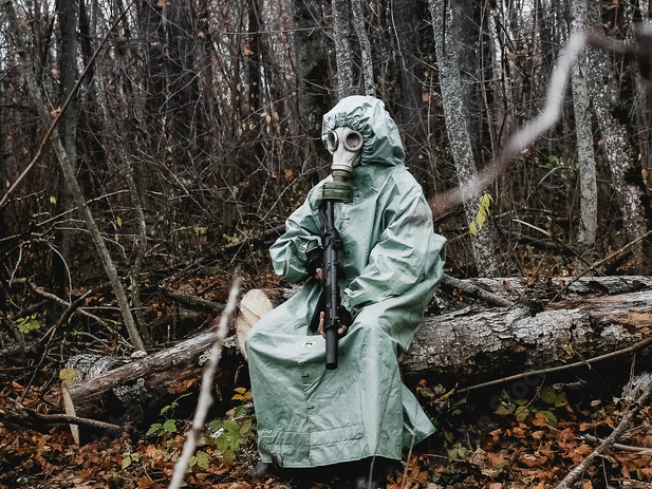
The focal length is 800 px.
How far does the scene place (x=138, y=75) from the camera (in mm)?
12997

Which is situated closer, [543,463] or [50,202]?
[543,463]

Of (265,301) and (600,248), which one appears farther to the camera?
(600,248)

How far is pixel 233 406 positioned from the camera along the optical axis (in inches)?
225

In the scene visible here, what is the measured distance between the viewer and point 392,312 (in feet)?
15.4

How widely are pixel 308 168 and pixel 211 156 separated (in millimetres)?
1580

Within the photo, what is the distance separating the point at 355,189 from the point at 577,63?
11.0 ft

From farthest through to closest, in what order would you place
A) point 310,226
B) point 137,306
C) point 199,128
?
point 199,128
point 137,306
point 310,226

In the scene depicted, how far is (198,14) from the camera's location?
40.1 ft

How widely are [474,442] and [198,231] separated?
4398 millimetres

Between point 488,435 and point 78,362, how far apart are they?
316 cm

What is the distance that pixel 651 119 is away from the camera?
8603 millimetres

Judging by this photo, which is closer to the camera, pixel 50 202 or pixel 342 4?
pixel 342 4

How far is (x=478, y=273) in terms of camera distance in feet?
21.7

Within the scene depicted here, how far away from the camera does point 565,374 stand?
16.5 feet

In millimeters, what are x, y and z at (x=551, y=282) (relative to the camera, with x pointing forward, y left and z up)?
(5288, -1527, -259)

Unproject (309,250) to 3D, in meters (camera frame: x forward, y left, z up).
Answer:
(5.17, 0.10, -0.04)

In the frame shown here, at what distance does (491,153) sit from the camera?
892 cm

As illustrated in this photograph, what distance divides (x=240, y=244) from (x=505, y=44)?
5.42 metres

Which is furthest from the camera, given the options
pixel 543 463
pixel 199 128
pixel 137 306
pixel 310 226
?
pixel 199 128

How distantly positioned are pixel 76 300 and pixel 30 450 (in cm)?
118

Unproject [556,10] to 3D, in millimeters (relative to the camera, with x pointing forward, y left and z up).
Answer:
(9657, -2867, 2928)

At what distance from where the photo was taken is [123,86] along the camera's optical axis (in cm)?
1260
